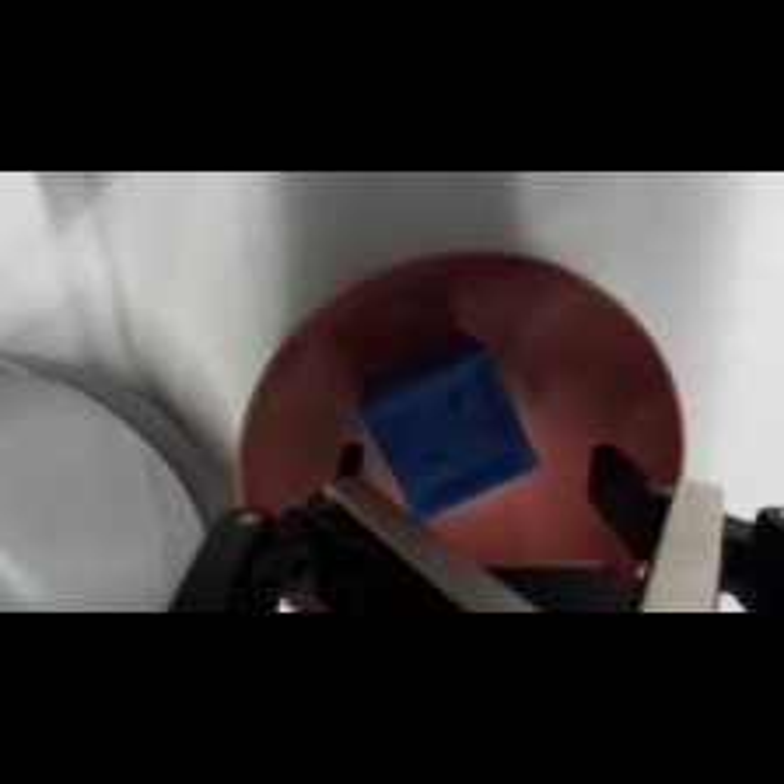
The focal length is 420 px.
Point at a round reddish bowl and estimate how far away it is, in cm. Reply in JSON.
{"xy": [586, 341], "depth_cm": 17.4}
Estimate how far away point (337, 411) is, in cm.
20.3
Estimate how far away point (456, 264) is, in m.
0.15
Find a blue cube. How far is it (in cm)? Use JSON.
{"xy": [449, 425], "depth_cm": 17.2}
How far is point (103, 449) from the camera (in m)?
0.21
